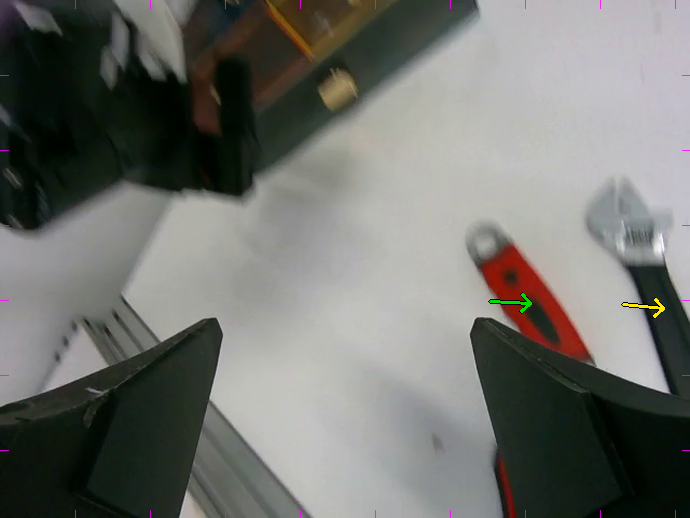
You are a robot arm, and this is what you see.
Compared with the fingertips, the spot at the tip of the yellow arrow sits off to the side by 19.8 centimeters right.
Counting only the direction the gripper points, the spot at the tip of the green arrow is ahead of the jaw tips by 9.6 centimeters.
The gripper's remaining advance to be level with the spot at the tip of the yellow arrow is 7.0 centimeters.
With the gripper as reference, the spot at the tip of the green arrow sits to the right.
